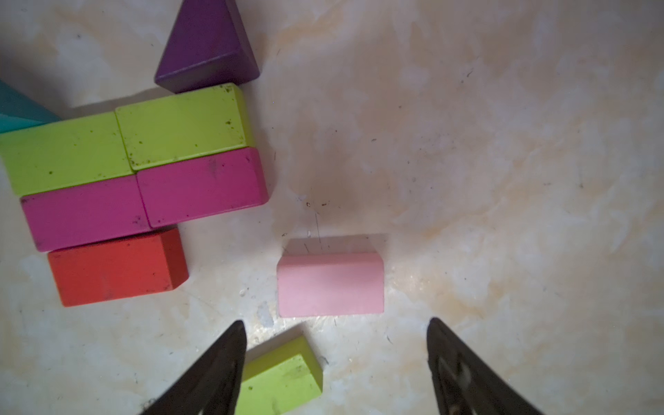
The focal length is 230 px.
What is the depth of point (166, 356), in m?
0.147
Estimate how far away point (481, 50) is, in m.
0.134
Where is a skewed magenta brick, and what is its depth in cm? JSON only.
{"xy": [218, 183], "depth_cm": 12.1}
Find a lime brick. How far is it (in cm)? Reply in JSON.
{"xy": [192, 124], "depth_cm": 11.7}
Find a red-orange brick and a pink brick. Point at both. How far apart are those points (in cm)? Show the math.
Red-orange brick: at (135, 265), depth ~ 12.5 cm
Pink brick: at (335, 284), depth ~ 13.1 cm
Offset in the image plane ~ 10.8 cm
Depth offset = 13.1 - 12.5 = 0.6 cm
Distance = sqrt(offset in the image plane**2 + depth offset**2) = sqrt(10.8**2 + 0.6**2) = 10.8 cm
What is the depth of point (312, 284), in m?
0.130
